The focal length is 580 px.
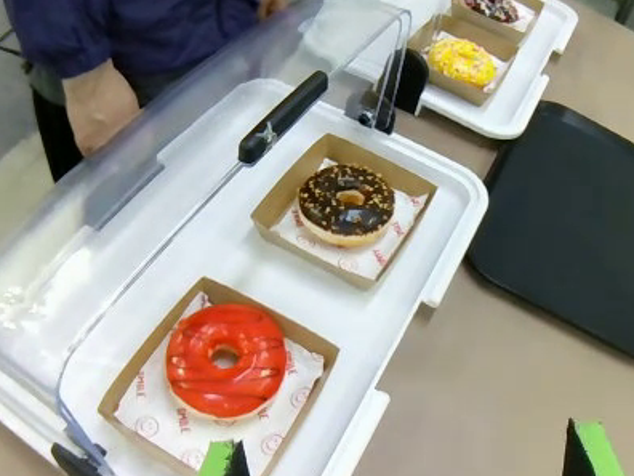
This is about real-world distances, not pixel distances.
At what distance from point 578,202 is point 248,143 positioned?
0.46 metres

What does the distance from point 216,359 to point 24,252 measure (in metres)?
0.17

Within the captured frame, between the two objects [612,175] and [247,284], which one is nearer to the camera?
[247,284]

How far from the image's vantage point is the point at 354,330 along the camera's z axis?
1.608 feet

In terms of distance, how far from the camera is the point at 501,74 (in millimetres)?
745

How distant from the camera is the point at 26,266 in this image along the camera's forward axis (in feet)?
1.08

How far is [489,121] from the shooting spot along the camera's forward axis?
0.68 m

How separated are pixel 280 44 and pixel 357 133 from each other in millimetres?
168

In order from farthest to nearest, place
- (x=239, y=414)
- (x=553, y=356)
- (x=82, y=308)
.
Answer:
(x=553, y=356) > (x=239, y=414) > (x=82, y=308)

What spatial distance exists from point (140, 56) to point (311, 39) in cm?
28.6

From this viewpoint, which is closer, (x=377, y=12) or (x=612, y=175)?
(x=377, y=12)

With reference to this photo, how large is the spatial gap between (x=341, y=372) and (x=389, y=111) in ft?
0.93

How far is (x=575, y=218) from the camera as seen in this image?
2.010ft

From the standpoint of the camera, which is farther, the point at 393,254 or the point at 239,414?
the point at 393,254

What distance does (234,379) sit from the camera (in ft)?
1.35

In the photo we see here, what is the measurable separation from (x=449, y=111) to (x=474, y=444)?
39.6cm

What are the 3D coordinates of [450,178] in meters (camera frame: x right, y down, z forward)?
(0.139, -0.064, 0.595)

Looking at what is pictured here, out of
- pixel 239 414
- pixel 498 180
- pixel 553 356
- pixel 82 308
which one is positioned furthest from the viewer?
pixel 498 180

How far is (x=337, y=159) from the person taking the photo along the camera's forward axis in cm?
60.7

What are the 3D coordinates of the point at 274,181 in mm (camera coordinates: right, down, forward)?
(-44, -58, 589)

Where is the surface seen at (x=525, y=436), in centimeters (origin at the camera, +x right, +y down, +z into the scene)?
(17.7, 16.9, 44.9)

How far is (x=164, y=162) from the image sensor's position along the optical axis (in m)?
0.42

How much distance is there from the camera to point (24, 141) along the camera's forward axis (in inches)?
72.76
